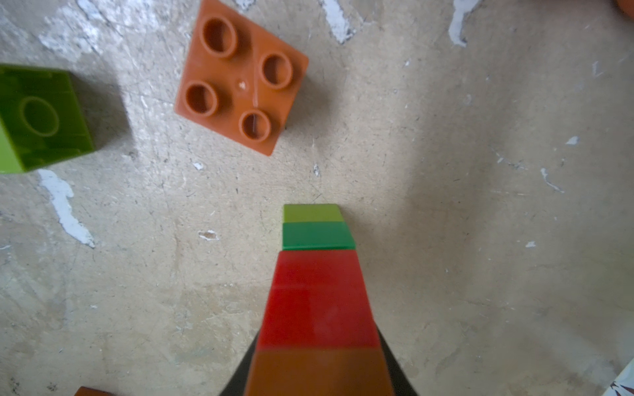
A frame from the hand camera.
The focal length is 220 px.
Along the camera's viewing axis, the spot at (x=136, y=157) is 10.7 centimeters out.
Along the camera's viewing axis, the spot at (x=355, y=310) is 6.9 centimeters out.
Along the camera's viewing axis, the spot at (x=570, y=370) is 25.4 centimeters out.
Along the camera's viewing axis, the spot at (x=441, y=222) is 14.7 centimeters out.
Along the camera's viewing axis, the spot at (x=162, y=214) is 11.9 centimeters out.
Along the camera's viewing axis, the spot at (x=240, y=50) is 6.4 centimeters out.
